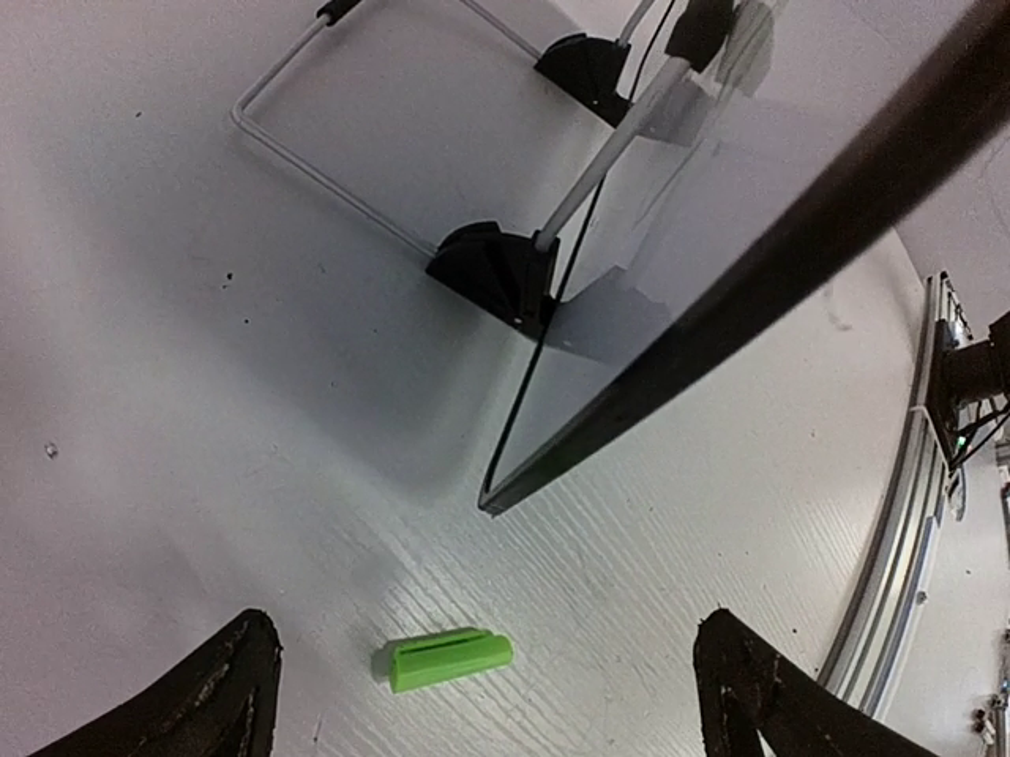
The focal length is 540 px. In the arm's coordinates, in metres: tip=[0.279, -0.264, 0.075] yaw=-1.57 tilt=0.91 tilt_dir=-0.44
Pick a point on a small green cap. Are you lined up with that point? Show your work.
Small green cap: at (448, 658)
Going straight down, the gripper lands at: (378, 606)
Offset right in the picture ≈ 0.021 m
Offset up in the picture ≈ -0.017 m
Picture right, in the arm's axes = (cos(yaw), sin(yaw)) = (cos(-1.57), sin(-1.57)) = (0.001, -1.000)
Picture up, in the arm's axes = (-sin(yaw), cos(yaw)) = (1.000, 0.001)
Move = offset right · picture right + offset up · picture up = 0.021 · (0.001, -1.000) + (-0.017) · (1.000, 0.001) = (-0.017, -0.021) m
Target = tip + move = (0.279, -0.264) + (-0.017, -0.021) = (0.262, -0.285) m
Length of the move = √((-0.017)² + (-0.021)²) = 0.027 m
Lined up (within 0.02 m)? 0.027 ≥ 0.02, so no
